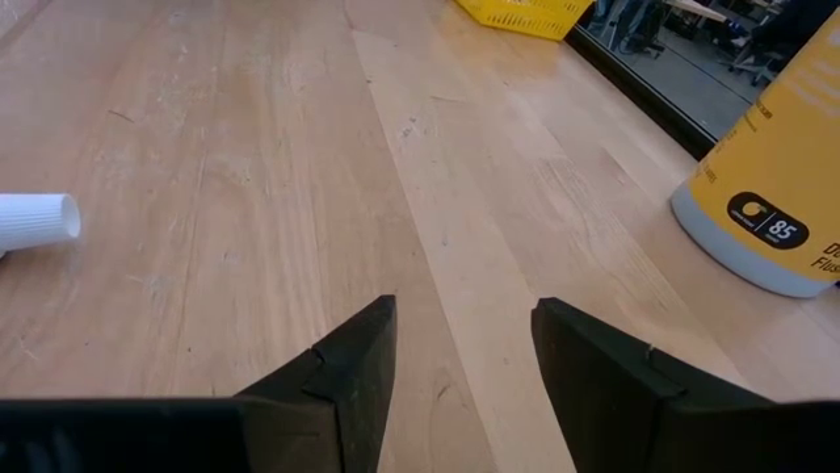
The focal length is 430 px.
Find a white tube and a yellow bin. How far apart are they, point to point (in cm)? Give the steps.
White tube: pixel (40, 216), depth ≈ 12.9 cm
Yellow bin: pixel (544, 19), depth ≈ 51.1 cm
Offset in the image plane ≈ 36.9 cm
Depth offset = 51.1 - 12.9 = 38.2 cm
Distance = √(offset in the image plane² + depth offset²) = √(36.9² + 38.2²) = 53.1 cm
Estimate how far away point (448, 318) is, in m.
0.174
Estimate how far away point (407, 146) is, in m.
0.258
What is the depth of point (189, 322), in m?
0.140
